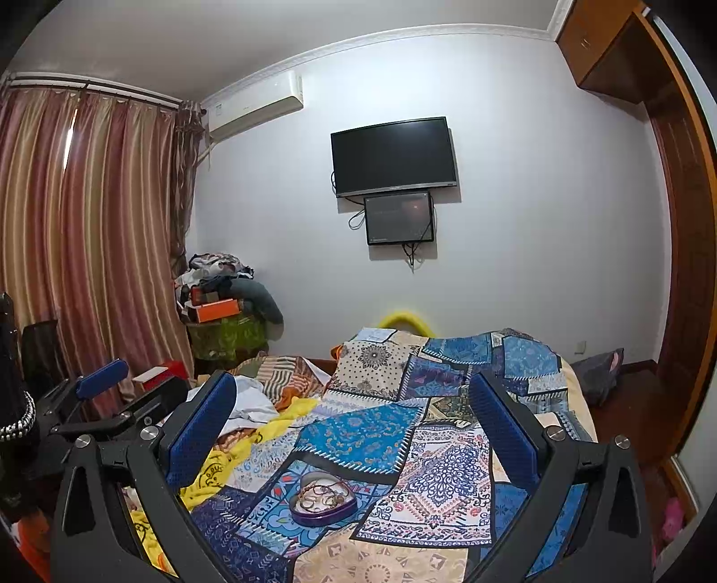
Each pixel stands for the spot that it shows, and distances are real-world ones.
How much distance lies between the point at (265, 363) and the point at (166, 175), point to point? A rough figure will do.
1.7 m
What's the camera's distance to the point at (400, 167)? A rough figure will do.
1.5 m
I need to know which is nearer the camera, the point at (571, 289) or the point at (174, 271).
the point at (571, 289)
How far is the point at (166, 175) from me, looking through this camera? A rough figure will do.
1.7 m
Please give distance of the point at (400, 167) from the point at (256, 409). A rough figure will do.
1.4 m
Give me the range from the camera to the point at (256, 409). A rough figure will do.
0.9 m
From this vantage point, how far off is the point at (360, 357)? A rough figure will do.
0.9 m
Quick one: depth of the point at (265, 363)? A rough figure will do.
1.3 m
